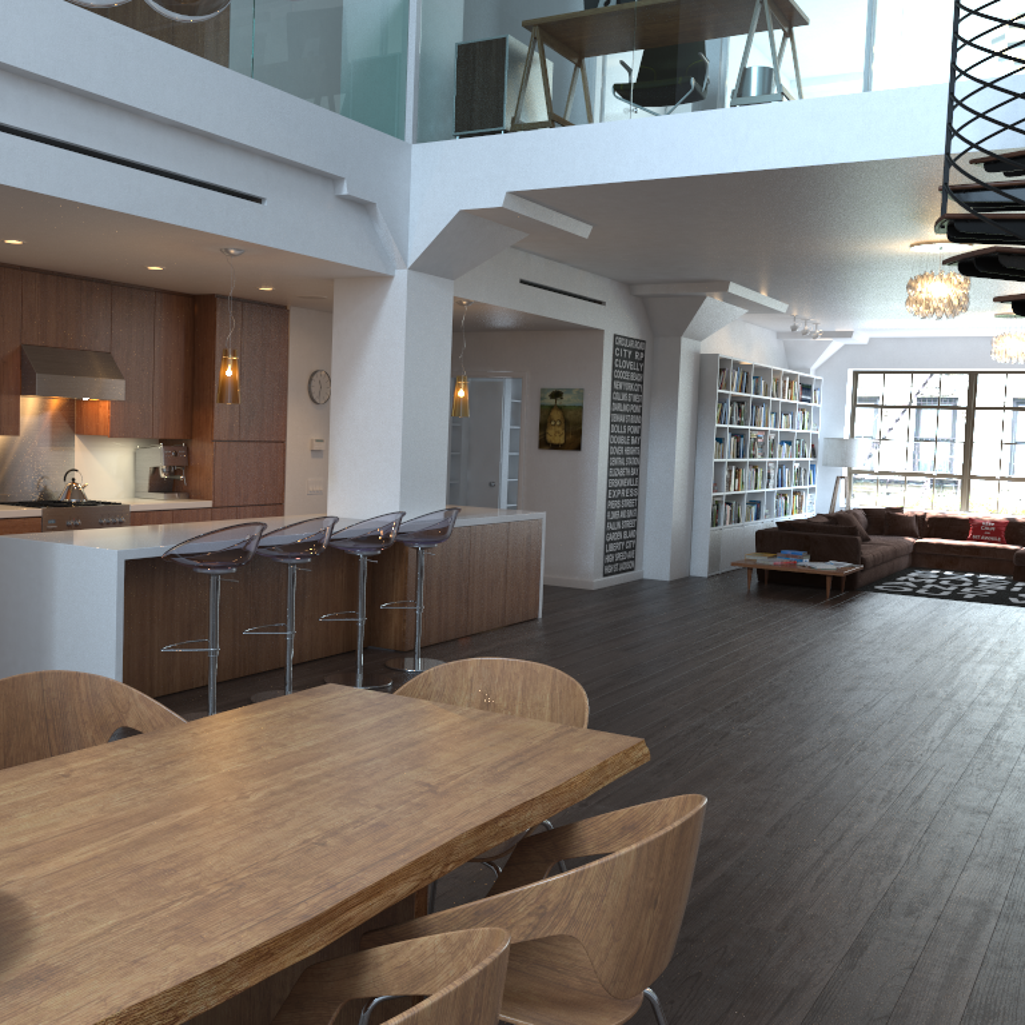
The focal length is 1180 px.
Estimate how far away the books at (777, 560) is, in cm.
1193.4
